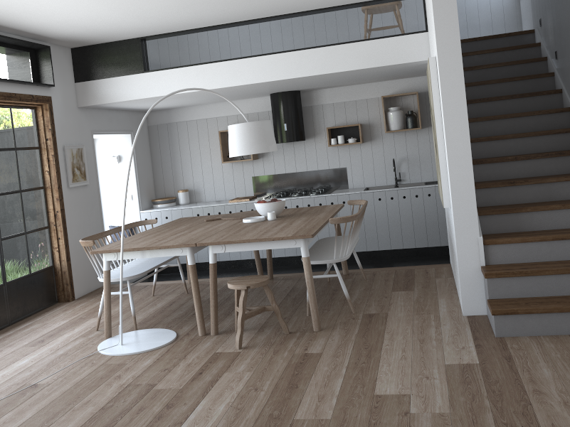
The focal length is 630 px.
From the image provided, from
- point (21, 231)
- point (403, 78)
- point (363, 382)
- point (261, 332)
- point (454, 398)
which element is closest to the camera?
point (454, 398)

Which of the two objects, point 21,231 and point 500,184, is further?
point 21,231

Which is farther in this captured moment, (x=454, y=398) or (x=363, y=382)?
(x=363, y=382)

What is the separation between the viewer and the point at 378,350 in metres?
4.32

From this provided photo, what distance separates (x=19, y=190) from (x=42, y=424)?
130 inches

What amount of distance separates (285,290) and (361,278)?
81cm

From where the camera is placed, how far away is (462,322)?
4723 millimetres

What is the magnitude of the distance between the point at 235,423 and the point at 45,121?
453 cm

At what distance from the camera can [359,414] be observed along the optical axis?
3.38m

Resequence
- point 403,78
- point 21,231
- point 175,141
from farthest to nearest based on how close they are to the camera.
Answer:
1. point 175,141
2. point 403,78
3. point 21,231

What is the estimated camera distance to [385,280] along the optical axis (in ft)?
20.7

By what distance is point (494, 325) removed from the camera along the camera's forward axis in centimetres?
433

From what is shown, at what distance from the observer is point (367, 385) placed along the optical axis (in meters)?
3.75

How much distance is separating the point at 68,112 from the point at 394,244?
4261mm

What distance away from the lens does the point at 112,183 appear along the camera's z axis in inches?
344

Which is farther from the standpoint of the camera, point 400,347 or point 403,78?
point 403,78

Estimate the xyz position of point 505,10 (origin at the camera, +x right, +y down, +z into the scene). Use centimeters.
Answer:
(281, -260, 791)

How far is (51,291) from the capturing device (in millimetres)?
6808

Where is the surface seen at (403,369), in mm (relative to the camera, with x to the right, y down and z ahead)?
(728, 948, 3944)

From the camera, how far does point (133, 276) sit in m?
5.50

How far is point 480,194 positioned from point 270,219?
74.3 inches

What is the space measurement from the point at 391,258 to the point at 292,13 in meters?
3.33

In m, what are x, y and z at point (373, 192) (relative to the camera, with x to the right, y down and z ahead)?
(1.13, -0.27, 7.99)
